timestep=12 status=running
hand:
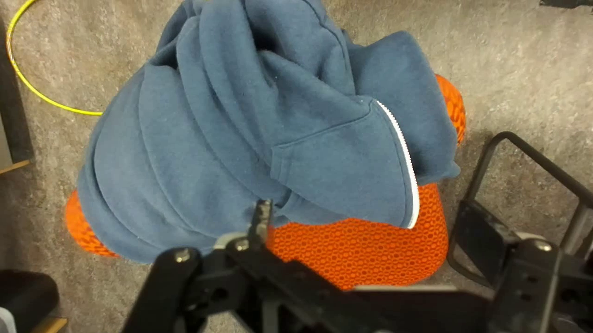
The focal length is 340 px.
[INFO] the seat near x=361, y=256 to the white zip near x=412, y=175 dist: 59.2 centimeters
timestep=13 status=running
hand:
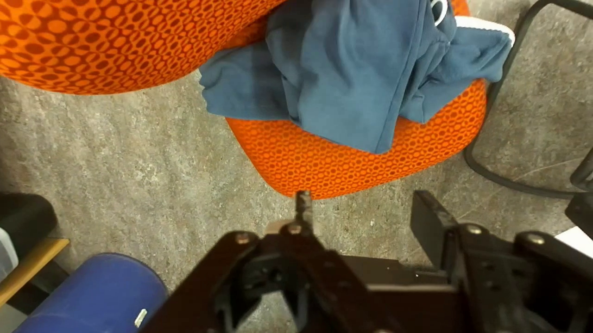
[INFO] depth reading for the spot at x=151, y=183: 144.7 centimeters
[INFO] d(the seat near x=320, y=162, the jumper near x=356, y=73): 26.2 centimeters
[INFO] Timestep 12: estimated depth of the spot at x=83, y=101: 133.5 centimeters
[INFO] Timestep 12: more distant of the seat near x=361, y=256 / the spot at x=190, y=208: the seat near x=361, y=256
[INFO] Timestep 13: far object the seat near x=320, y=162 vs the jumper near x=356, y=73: the seat
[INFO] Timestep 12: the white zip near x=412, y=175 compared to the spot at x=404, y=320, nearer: the spot at x=404, y=320
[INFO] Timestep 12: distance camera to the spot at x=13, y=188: 149.9 centimeters
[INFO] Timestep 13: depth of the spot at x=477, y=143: 119.6 centimeters
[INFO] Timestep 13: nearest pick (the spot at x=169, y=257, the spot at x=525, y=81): the spot at x=525, y=81
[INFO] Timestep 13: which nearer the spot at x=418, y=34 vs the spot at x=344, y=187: the spot at x=418, y=34
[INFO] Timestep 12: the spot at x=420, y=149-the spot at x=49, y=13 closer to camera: the spot at x=420, y=149
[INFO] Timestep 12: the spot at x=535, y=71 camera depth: 111.0 centimeters
